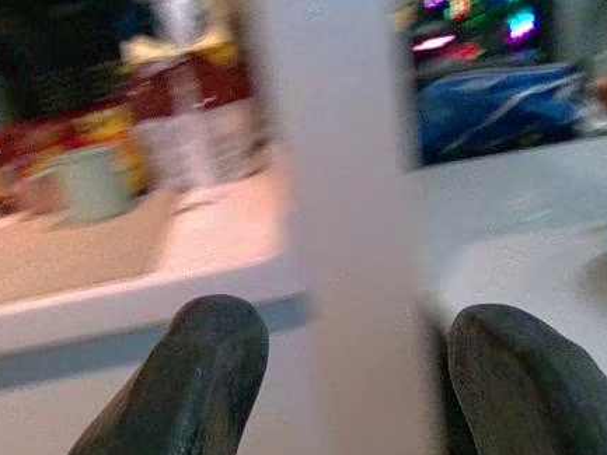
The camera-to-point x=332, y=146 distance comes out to 15.0 inches.
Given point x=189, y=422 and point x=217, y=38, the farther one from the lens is point x=217, y=38.
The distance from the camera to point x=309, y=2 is 14.0 inches.
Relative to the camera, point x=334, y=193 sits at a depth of 15.4 inches.
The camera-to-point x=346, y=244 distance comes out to 15.9 inches.
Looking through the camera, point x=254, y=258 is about 16.3 inches away.
